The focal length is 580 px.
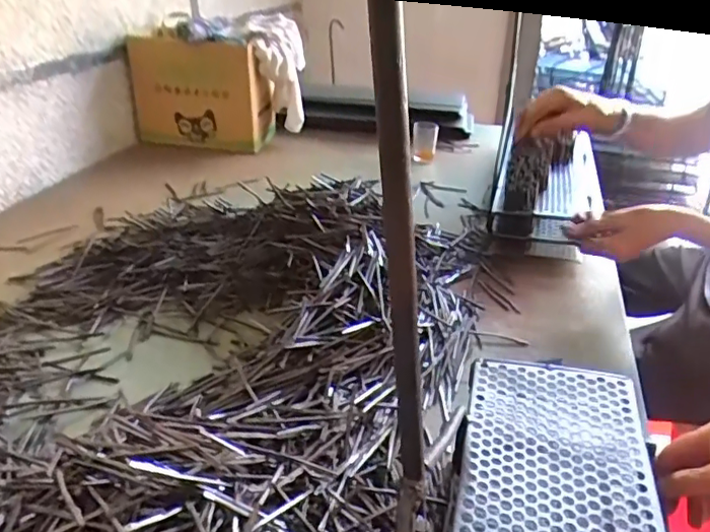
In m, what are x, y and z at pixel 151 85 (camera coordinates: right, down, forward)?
(-0.484, -0.429, 1.374)

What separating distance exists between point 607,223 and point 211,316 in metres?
0.549

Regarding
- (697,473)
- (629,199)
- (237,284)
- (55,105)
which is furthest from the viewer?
(629,199)

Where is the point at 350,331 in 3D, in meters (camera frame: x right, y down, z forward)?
(-0.005, 0.071, 0.625)

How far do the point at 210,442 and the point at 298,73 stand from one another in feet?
3.400

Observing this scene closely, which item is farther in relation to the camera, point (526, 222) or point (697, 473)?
point (526, 222)

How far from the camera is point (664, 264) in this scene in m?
1.096

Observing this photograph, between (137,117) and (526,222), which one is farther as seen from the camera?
(137,117)

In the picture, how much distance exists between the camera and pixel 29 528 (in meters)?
0.414

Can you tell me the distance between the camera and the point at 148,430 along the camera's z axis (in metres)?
0.504

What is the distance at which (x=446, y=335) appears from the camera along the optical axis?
0.722 meters

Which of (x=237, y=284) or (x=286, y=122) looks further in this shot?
(x=286, y=122)

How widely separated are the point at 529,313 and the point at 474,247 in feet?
0.594

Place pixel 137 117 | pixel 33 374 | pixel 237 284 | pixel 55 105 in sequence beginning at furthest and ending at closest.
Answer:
pixel 137 117, pixel 55 105, pixel 237 284, pixel 33 374

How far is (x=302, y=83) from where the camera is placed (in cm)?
134.5

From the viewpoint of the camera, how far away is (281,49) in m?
1.319

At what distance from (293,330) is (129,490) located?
265 mm

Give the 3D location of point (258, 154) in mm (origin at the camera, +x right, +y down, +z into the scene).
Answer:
(-240, -275, 1429)

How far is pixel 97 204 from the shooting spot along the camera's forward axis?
1.097 metres

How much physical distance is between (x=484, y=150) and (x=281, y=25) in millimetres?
666

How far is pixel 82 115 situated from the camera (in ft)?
4.208

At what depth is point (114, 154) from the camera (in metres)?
1.334

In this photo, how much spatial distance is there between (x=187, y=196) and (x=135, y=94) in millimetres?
392
